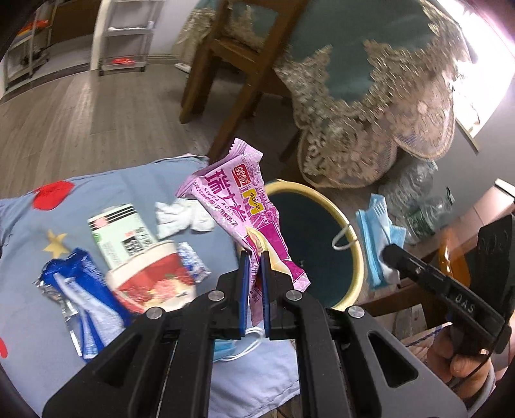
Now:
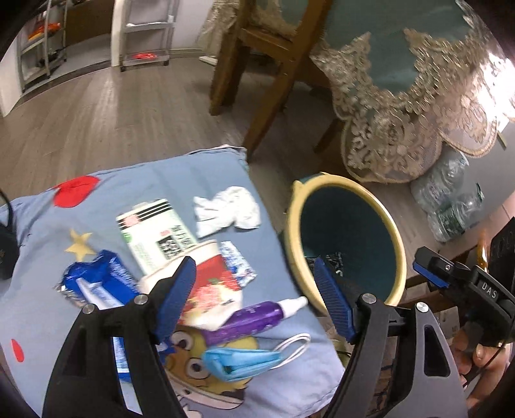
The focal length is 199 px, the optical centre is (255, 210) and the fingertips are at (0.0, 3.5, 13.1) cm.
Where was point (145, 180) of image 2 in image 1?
[115, 186]
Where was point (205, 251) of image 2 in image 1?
[162, 250]
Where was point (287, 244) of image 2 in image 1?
[238, 245]
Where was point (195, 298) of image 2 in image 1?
[153, 290]
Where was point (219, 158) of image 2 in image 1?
[182, 166]
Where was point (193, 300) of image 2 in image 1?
[151, 292]
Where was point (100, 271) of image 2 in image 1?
[73, 268]
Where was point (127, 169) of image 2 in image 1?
[99, 176]
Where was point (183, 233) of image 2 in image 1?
[145, 234]
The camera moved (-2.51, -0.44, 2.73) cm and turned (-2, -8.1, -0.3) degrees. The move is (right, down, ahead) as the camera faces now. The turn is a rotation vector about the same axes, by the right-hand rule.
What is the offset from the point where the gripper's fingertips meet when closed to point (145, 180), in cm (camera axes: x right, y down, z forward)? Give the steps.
Same point in image 1: (115, 186)
Lens distortion: too large to triangulate
Depth by eye ≈ 25.4 cm
Right of the camera ≈ -15.9 cm
Down from the camera ≈ -4.4 cm
Offset = (right, down, depth) - fingertips = (-15.9, -4.4, 25.4) - (0.0, 3.5, 13.1) = (-15.9, -7.9, 12.3) cm
Between the fingers? no
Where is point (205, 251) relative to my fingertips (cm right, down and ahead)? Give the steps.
Same point in image 1: (162, 250)
Lens distortion: too large to triangulate
Depth by eye ≈ 19.2 cm
Right of the camera ≈ -5.0 cm
Down from the camera ≈ 4.1 cm
Offset = (right, down, depth) - fingertips = (-5.0, 4.1, 19.2) - (0.0, 3.5, 13.1) = (-5.0, 0.6, 6.1) cm
Between the fingers? no
